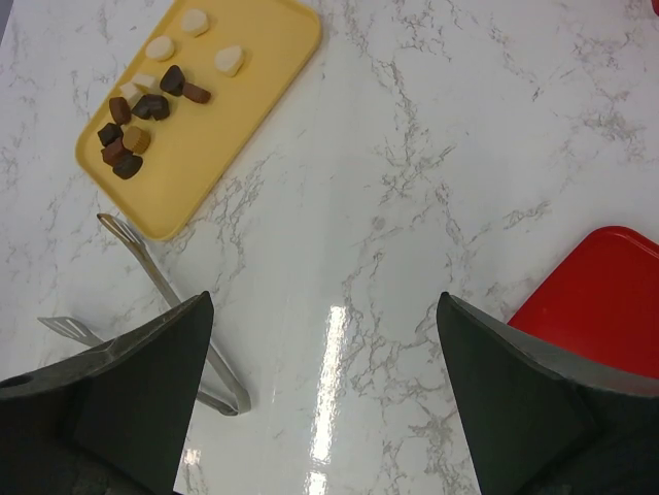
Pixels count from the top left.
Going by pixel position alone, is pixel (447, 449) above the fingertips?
no
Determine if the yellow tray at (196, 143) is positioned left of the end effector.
yes
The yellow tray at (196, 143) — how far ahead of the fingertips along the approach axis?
310 millimeters
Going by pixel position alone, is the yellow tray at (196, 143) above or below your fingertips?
above
